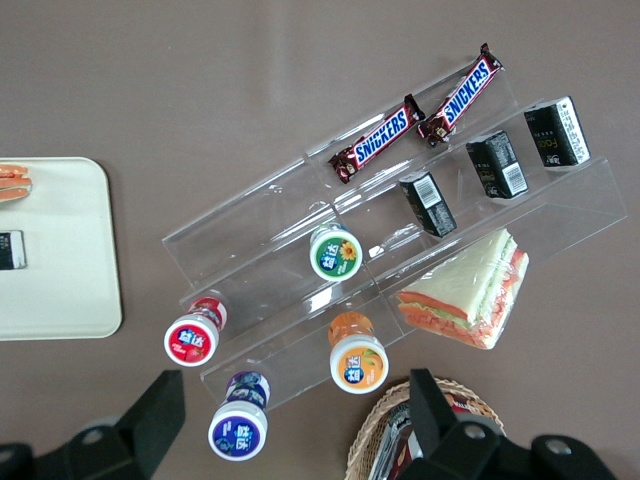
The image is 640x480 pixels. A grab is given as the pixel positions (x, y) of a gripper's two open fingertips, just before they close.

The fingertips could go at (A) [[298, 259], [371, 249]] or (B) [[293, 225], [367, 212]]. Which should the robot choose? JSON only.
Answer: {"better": "A", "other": "slips"}

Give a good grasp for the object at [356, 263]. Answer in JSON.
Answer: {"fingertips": [[302, 261], [365, 240]]}

